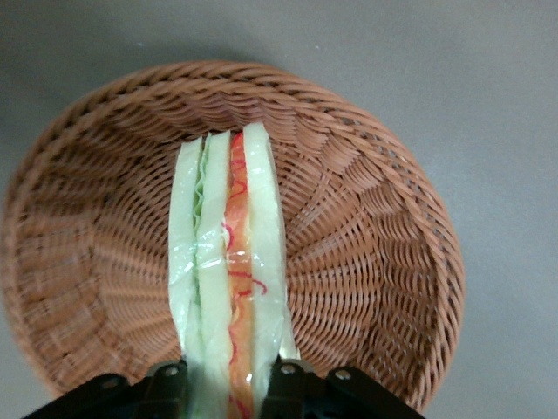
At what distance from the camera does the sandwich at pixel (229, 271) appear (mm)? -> 129 millimetres.
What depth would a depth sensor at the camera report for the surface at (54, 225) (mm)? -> 223 millimetres.
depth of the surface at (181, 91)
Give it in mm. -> 175 millimetres.
